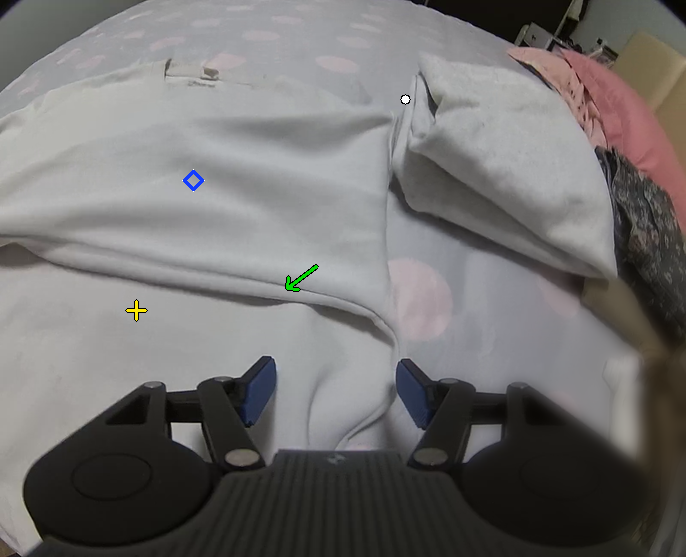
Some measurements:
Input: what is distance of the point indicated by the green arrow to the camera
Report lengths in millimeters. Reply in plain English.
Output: In camera coordinates, the point indicated by the green arrow has a depth of 214 millimeters.
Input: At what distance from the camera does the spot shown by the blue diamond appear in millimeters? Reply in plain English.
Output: The camera depth at the spot shown by the blue diamond is 245 millimeters.
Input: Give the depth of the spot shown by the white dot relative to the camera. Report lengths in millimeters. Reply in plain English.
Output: By my estimate, the spot shown by the white dot is 380 millimeters from the camera.
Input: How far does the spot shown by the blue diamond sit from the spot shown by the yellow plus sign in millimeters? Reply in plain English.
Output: The distance separating the spot shown by the yellow plus sign and the spot shown by the blue diamond is roughly 124 millimeters.
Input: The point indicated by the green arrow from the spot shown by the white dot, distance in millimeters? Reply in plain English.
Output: The point indicated by the green arrow and the spot shown by the white dot are 334 millimeters apart.
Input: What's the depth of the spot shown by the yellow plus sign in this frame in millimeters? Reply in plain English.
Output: From the viewpoint of this photo, the spot shown by the yellow plus sign is 185 millimeters away.
